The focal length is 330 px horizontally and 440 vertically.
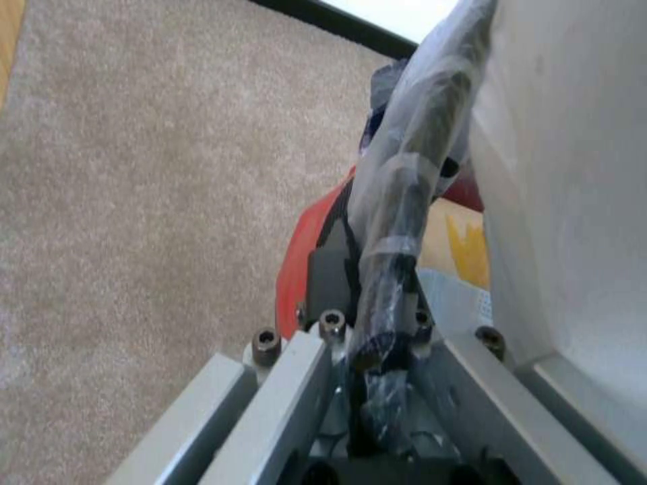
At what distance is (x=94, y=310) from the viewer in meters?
0.382

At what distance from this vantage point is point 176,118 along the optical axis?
52.5cm

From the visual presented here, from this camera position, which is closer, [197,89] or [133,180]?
[133,180]

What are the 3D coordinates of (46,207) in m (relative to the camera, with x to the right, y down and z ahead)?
(-0.334, -0.031, 0.394)

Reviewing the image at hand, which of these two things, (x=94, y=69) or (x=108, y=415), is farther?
(x=94, y=69)

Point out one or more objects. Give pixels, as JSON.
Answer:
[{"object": "red wall", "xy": [303, 249]}]

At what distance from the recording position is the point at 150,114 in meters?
0.506

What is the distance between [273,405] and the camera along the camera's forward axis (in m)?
0.072

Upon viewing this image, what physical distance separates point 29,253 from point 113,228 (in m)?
0.084

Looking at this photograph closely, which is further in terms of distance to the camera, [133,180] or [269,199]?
[269,199]

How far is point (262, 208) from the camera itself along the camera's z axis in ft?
1.770

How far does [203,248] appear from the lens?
47.0cm

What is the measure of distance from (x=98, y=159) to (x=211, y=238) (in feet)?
0.552

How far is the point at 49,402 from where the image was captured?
0.335 meters

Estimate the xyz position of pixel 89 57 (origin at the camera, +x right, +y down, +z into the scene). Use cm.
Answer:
(-34.8, -20.6, 48.8)

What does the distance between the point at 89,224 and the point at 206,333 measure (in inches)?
6.99

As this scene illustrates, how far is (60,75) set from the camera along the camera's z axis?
457 mm

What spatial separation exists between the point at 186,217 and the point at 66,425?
228mm
